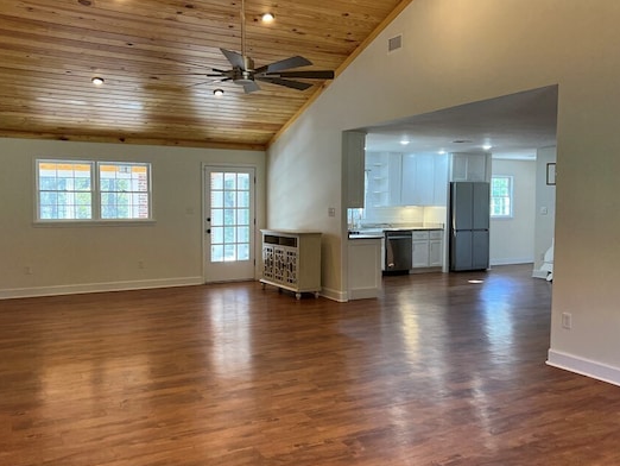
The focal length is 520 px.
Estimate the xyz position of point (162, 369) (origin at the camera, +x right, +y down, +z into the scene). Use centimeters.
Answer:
(-114, 105, 408)

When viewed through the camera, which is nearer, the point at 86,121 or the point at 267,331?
the point at 267,331

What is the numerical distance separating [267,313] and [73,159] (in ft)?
12.3

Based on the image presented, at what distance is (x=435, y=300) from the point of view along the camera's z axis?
693 cm

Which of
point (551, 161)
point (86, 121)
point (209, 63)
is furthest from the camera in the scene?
point (551, 161)

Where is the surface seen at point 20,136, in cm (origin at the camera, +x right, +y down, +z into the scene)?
(-392, -131, 715)

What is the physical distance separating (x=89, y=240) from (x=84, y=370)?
13.2 ft

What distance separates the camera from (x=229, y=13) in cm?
520

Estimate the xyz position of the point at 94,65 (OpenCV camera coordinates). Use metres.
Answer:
(-2.36, -1.83, 5.75)

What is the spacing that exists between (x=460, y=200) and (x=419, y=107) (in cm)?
464

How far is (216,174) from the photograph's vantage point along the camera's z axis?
8.53 metres

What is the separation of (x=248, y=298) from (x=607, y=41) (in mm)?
5064

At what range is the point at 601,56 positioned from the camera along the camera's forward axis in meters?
3.64

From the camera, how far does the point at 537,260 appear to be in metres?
8.90

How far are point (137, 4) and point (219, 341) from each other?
127 inches

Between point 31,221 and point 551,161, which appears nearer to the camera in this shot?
point 31,221

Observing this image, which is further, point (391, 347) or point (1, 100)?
point (1, 100)

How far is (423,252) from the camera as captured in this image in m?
9.59

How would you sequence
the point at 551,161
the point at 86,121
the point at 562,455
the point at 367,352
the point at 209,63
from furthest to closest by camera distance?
the point at 551,161 > the point at 86,121 > the point at 209,63 > the point at 367,352 > the point at 562,455

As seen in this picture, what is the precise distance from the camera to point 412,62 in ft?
17.5

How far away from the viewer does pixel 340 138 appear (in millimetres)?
6625

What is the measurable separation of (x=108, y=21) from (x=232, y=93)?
6.36 ft

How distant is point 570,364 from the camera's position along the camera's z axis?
13.1 feet
